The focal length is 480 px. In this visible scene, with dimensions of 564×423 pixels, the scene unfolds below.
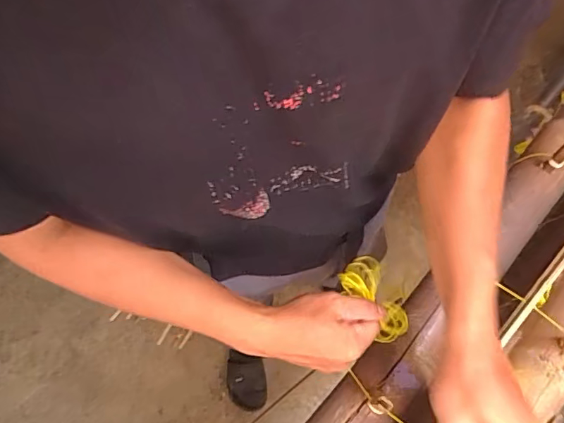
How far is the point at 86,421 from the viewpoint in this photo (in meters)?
1.409

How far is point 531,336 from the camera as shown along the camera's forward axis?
53.1 cm

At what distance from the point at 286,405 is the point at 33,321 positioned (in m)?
0.837

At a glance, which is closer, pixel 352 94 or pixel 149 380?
pixel 352 94

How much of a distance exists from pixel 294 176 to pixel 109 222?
0.151m

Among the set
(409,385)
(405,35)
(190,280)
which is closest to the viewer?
(405,35)

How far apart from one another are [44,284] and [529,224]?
148.5cm

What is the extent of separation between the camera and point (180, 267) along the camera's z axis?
1.495ft

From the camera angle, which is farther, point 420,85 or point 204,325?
point 204,325

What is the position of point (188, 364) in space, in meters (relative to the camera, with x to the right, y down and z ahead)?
(-0.279, 0.460, 1.454)

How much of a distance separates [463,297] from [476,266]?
0.029 metres

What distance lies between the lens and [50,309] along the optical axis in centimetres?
154.8

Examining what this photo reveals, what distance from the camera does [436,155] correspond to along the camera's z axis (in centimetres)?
43.7

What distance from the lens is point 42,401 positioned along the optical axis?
1451 millimetres

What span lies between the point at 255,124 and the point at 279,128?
1.9 cm

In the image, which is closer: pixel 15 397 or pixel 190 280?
pixel 190 280

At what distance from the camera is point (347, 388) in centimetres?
51.5

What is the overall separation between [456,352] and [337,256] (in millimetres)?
320

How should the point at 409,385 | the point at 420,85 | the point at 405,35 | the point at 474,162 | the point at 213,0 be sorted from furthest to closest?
the point at 409,385 → the point at 474,162 → the point at 420,85 → the point at 405,35 → the point at 213,0

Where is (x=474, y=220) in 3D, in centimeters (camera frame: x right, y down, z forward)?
(16.7, 0.8, 40.9)

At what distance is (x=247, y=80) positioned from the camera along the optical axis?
0.279 metres

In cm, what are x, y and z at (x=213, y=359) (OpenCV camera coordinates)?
(-20.7, 44.9, 146.2)

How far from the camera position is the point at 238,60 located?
10.45 inches
